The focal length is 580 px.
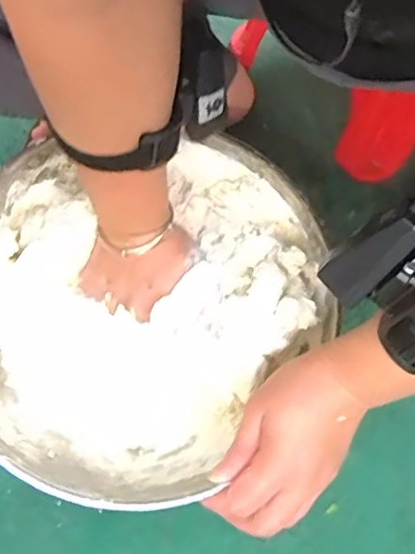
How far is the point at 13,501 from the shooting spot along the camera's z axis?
18.51 inches

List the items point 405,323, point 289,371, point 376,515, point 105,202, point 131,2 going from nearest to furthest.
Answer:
point 131,2 < point 405,323 < point 289,371 < point 105,202 < point 376,515

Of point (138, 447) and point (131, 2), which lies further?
point (138, 447)

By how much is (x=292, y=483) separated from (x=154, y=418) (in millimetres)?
157

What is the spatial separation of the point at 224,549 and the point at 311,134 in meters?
0.406

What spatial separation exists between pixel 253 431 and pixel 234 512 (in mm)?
53

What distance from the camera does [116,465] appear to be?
466mm

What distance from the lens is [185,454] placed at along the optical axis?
1.570ft

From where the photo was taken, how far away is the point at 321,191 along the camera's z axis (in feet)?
1.959

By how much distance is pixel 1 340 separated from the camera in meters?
0.501

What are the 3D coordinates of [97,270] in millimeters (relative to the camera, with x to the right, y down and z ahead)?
(-88, -5, 458)

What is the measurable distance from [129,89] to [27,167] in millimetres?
227

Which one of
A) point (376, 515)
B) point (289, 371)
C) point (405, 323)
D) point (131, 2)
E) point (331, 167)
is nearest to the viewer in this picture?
point (131, 2)

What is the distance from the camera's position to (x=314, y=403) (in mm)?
377

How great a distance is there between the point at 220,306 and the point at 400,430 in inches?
8.01

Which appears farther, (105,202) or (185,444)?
(185,444)

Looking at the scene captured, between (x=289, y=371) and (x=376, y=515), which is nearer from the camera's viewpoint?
(x=289, y=371)

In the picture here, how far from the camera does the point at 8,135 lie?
59.3 cm

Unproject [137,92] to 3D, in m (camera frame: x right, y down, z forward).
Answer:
(-0.038, -0.099, 0.309)

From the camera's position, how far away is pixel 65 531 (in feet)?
1.512

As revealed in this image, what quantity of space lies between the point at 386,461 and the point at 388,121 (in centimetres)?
30.5

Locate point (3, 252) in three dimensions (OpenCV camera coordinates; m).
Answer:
(-0.179, -0.021, 0.502)

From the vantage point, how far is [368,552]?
46.9 centimetres
